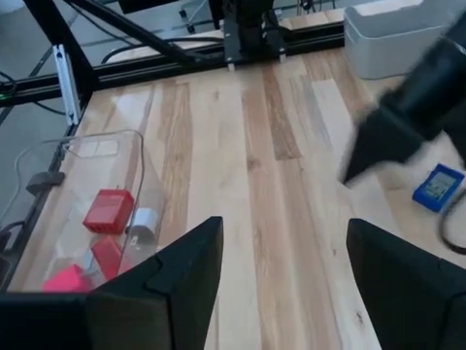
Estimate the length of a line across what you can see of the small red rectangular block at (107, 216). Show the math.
Physical size ≈ 6.3 cm
Endpoints: (99, 233), (121, 189)
Apparent size = √((121 - 99)² + (233 - 189)²) = 49 px
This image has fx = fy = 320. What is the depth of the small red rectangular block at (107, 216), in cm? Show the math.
Distance = focal length · physical size / apparent size = 320 · 6.3 / 49 = 41.1 cm
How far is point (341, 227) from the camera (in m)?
0.39
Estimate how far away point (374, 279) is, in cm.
8.6
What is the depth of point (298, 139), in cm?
49.5
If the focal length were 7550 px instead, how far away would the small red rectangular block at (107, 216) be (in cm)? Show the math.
Distance = focal length · physical size / apparent size = 7550 · 6.3 / 49 = 970.7 cm
